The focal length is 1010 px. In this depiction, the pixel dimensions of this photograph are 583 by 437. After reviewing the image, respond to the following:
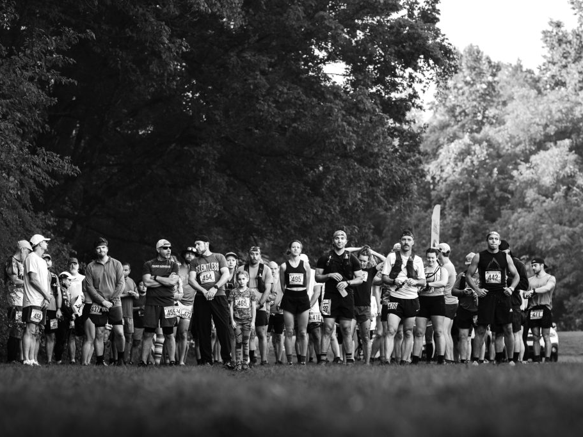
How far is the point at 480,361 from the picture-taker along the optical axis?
16864 mm

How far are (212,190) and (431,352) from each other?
30.9ft

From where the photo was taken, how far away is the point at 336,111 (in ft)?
90.2

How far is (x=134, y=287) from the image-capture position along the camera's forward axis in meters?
20.6

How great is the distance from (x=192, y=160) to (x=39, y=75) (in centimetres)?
685

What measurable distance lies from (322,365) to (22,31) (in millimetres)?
13745

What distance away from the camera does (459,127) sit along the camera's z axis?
68.8 metres

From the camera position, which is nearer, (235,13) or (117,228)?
(235,13)

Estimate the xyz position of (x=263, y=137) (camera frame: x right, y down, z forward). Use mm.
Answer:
(-818, -2343, 29243)

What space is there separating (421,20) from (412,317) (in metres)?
16.7

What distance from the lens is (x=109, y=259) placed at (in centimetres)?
1667

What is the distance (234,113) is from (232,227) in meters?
4.72

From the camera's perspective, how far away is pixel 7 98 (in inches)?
865

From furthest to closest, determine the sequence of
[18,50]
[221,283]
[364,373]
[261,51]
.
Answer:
[261,51], [18,50], [221,283], [364,373]

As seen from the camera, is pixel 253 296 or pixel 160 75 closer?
pixel 253 296

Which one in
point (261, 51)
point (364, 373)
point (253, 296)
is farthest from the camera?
point (261, 51)

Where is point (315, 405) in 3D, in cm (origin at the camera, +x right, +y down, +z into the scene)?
(14, 112, 606)

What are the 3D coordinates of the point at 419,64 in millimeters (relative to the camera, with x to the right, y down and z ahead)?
(4051, -4861, 31906)

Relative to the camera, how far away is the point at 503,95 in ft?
234

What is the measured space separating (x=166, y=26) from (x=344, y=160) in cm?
679

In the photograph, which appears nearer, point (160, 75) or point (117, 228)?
point (160, 75)

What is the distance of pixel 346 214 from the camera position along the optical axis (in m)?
31.7

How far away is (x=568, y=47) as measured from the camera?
54.7m
